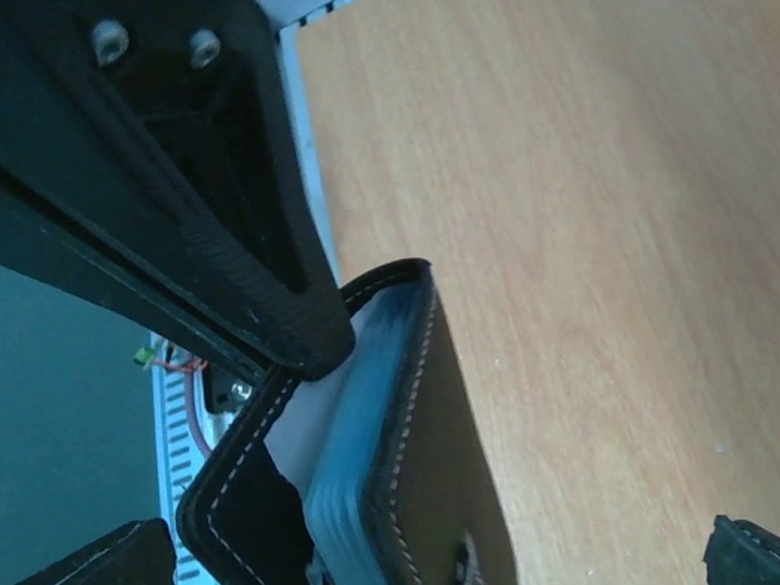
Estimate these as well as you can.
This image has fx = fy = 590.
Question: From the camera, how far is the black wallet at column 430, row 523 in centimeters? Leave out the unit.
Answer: 9.3

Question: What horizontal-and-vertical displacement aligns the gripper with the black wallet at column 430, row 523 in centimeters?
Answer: 0.1 to the left / 0.6 up

